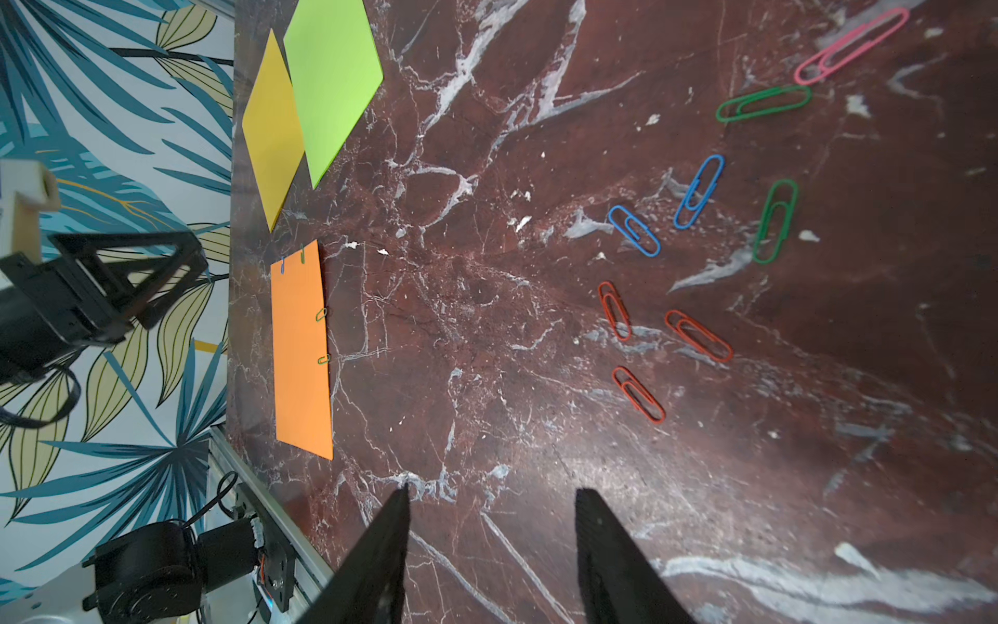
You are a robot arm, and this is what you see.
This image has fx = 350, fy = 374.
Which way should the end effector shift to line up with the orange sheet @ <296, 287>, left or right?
Left.
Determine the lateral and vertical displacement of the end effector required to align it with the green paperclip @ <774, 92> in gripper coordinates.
Right 4.1 in; up 3.8 in.
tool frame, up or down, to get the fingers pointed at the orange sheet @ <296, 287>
Down.
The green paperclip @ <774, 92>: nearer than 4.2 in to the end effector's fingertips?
No.
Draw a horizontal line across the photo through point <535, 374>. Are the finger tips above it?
No.
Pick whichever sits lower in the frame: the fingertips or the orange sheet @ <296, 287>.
The fingertips.
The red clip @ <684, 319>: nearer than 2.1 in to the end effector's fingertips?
No.
